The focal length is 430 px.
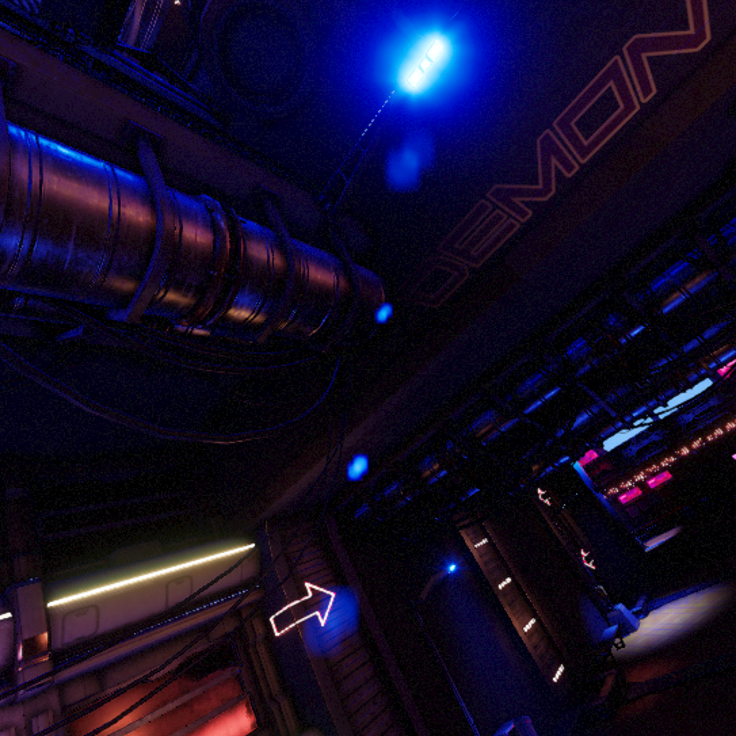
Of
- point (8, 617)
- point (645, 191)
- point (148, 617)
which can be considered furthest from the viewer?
point (148, 617)

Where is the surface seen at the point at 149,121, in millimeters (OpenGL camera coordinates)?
(-2864, 3243, -5837)

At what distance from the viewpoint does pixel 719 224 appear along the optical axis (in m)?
9.12

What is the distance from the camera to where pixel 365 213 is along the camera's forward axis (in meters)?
9.80

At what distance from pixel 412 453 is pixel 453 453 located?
1.14 meters

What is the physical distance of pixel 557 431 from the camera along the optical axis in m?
11.4

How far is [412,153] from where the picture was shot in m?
9.11

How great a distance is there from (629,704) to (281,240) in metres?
17.5

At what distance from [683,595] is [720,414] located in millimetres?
20519

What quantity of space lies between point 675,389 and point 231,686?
18099 millimetres

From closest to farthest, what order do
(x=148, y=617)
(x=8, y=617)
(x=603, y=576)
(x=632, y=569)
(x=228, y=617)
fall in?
(x=8, y=617) < (x=148, y=617) < (x=228, y=617) < (x=603, y=576) < (x=632, y=569)

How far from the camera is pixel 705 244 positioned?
8230 mm

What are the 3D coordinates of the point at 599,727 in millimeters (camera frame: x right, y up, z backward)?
(7306, -11300, -13248)

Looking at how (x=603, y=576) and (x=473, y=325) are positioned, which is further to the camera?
(x=603, y=576)

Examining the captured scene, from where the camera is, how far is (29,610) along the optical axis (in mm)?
7496

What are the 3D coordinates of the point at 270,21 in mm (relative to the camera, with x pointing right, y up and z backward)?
(-2131, 7622, -9777)

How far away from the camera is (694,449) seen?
148 ft

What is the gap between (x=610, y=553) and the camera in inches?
1111

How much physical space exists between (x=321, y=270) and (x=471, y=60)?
5.15 metres

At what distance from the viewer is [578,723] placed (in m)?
13.0

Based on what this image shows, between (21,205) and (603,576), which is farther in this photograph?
(603,576)

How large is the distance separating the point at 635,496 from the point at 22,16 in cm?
5777
